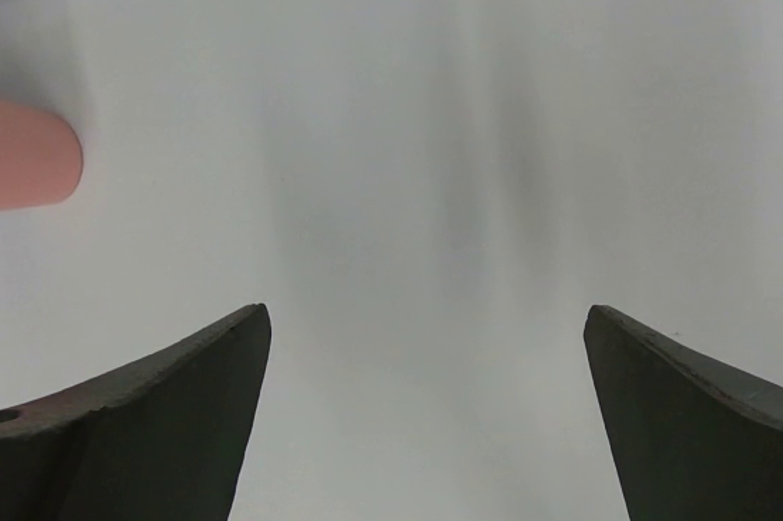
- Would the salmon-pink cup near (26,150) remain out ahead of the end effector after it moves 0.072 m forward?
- Yep.
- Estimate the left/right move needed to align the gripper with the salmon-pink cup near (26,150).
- Approximately 231 mm left.
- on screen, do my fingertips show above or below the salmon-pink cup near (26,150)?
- The fingertips appear below the salmon-pink cup near (26,150) in the image.
